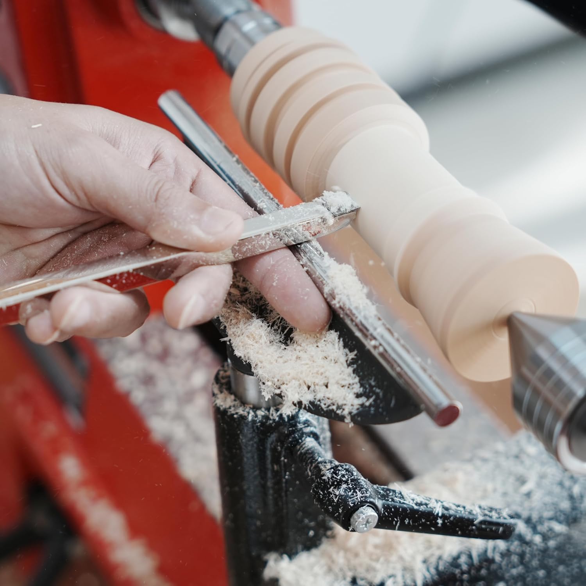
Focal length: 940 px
Distance of the cylindrical wood blank from the lens?
A. 9 centimeters
B. 18 centimeters
C. 34 centimeters

C. 34 centimeters

